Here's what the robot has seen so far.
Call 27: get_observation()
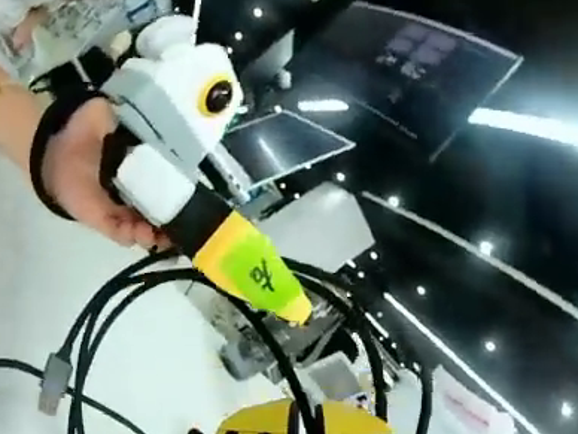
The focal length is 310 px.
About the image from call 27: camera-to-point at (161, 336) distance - 1.1 feet
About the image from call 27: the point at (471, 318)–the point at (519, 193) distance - 7.8 feet
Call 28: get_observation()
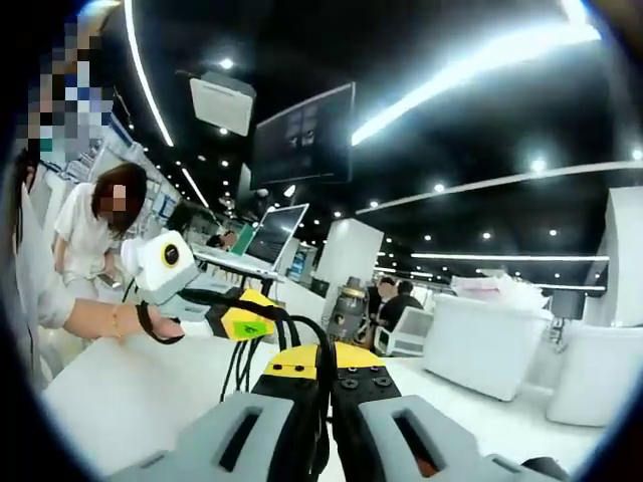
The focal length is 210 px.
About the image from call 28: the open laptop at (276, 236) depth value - 2.4 feet
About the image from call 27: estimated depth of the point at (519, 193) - 7.6 feet
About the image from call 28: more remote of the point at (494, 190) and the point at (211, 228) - the point at (211, 228)
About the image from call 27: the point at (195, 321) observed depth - 1.6 feet
